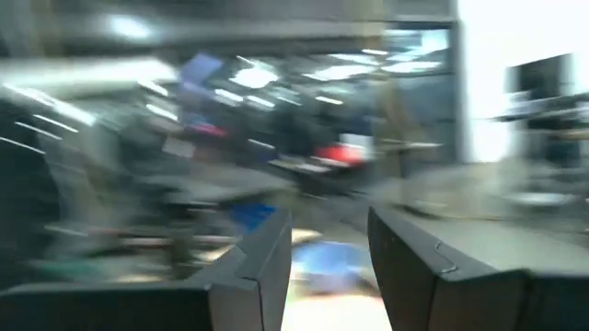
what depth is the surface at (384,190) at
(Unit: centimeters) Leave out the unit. 355.3
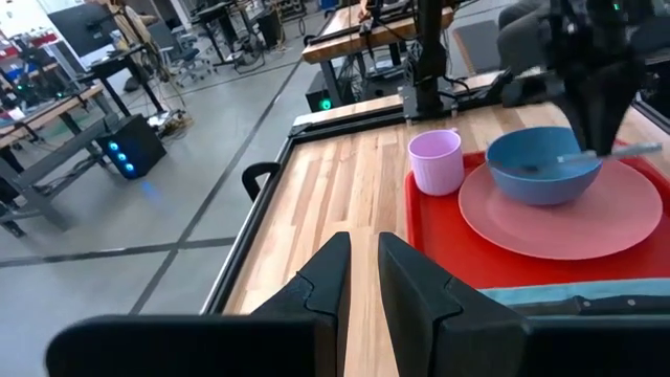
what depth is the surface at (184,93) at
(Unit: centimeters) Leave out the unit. 542.5
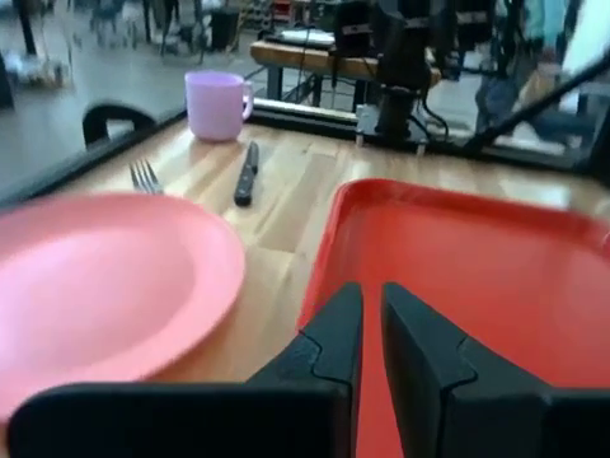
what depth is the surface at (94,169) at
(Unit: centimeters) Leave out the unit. 53.5
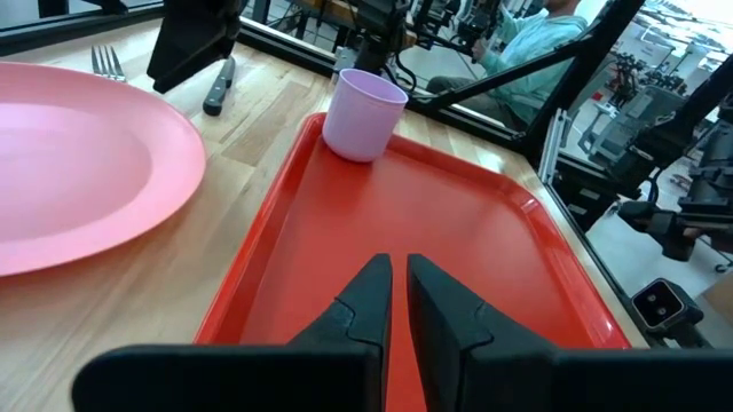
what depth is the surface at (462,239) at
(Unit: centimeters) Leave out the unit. 41.9
